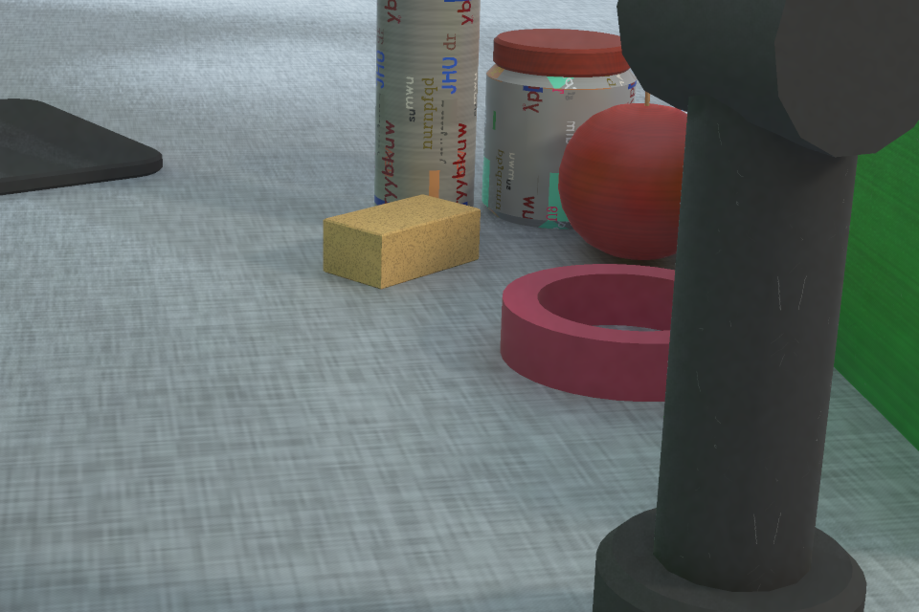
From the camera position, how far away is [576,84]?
80.7 centimetres

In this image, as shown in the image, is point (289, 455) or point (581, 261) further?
point (581, 261)

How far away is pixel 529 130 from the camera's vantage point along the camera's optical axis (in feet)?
2.68

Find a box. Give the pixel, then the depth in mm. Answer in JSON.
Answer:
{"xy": [400, 240], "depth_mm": 726}

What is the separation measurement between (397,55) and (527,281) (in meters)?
0.17

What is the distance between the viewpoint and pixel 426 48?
771mm

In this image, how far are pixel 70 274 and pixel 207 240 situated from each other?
0.279 ft

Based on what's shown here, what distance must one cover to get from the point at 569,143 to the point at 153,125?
1.270 feet

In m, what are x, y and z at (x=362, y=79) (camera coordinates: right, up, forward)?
(-0.078, 0.183, 1.244)

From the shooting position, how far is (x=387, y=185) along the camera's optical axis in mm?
802

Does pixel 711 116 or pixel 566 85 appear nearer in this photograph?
pixel 711 116

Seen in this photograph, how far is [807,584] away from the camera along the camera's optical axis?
39.1 centimetres

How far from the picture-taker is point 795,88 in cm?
33.2

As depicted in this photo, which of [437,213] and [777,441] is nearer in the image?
[777,441]

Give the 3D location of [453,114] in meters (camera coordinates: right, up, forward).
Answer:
(-0.003, 0.098, 0.786)

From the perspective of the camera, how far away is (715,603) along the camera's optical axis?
38.0 centimetres

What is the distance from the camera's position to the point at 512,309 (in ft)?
2.06

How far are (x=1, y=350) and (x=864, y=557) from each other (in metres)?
0.35
